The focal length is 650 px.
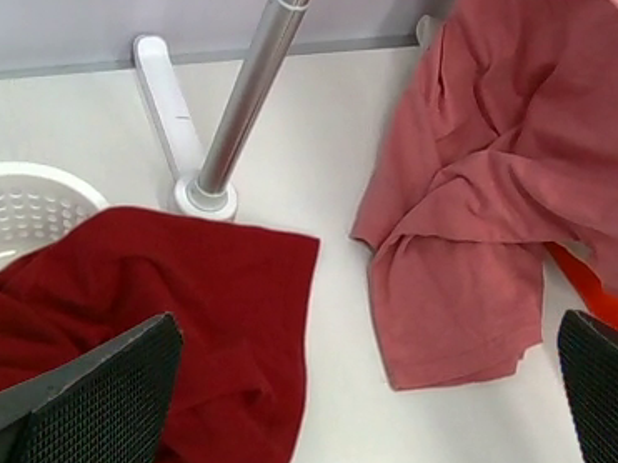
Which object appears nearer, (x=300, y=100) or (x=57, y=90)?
(x=57, y=90)

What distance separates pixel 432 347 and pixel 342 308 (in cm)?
9.0

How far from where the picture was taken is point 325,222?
634 millimetres

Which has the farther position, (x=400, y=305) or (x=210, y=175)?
(x=400, y=305)

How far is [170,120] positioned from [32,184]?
161 mm

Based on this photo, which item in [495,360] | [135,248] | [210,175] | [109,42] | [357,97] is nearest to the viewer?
[135,248]

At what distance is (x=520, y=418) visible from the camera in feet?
1.905

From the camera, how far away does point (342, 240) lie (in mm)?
627

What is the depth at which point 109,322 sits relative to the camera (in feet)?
1.592

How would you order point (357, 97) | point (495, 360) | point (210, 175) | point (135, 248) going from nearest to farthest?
1. point (135, 248)
2. point (210, 175)
3. point (495, 360)
4. point (357, 97)

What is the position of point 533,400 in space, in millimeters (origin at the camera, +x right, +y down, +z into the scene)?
(213, 160, 594)

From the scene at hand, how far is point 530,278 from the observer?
2.118 ft

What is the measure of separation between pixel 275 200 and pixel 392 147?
0.139 metres

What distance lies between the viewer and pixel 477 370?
58.5 centimetres

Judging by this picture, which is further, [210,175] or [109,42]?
[109,42]

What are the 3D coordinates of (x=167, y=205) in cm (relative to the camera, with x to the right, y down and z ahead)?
(-12.5, -2.3, 60.0)

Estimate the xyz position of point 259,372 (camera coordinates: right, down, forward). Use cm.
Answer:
(-3.6, 10.3, 47.8)

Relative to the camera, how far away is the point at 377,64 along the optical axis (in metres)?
0.755

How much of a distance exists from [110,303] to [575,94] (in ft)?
1.570

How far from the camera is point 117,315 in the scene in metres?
0.483

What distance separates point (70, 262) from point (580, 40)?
19.88 inches

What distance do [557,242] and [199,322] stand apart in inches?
14.13

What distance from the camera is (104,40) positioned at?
25.44 inches
